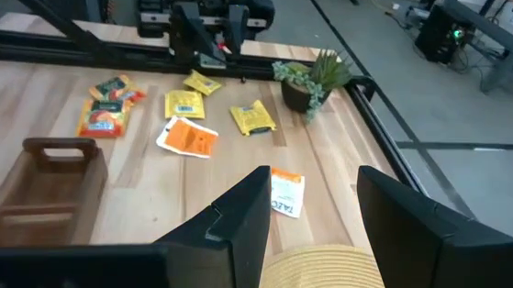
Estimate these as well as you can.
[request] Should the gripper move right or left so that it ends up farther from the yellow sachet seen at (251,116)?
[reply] Right.
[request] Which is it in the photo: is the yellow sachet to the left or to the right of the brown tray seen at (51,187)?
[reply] Right.
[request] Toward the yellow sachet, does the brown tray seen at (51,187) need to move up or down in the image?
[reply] Up.
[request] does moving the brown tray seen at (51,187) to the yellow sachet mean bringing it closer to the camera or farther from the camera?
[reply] Farther.
